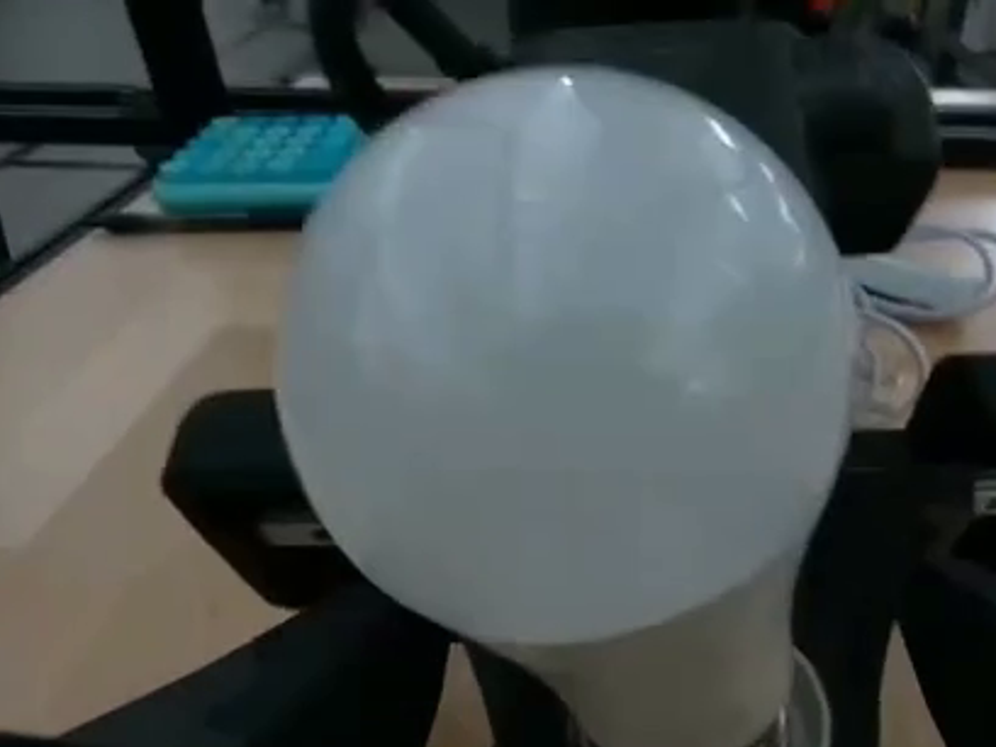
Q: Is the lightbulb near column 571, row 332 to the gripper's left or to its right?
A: left
